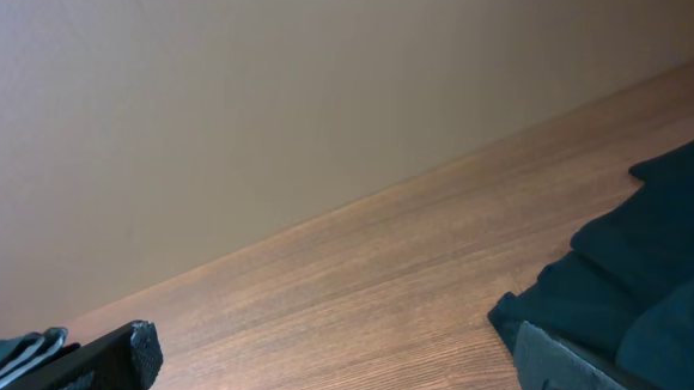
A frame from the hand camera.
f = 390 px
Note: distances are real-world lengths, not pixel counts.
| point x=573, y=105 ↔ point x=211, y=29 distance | 20.7 in. |
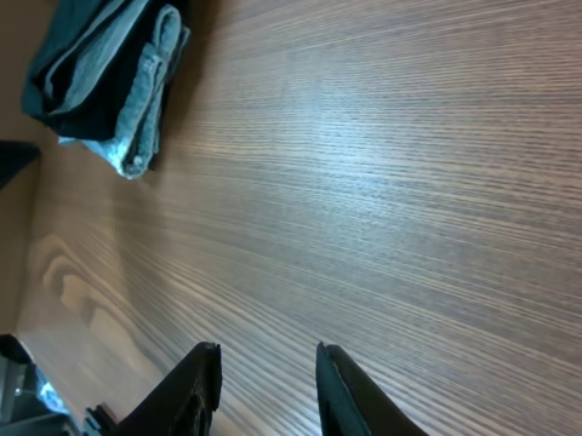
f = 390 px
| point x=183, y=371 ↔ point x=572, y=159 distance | 9.0 in. |
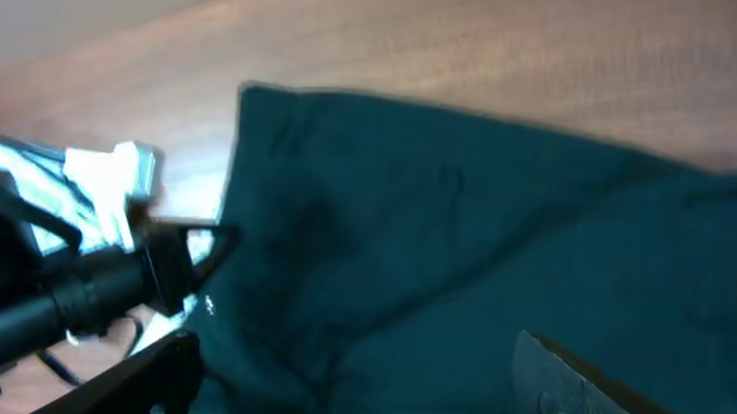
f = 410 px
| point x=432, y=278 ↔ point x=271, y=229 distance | 6.8 in. |
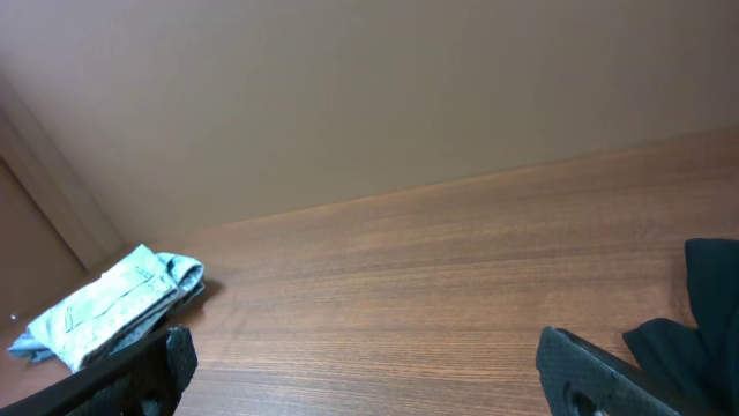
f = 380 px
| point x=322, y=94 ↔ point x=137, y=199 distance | 22.5 in. |
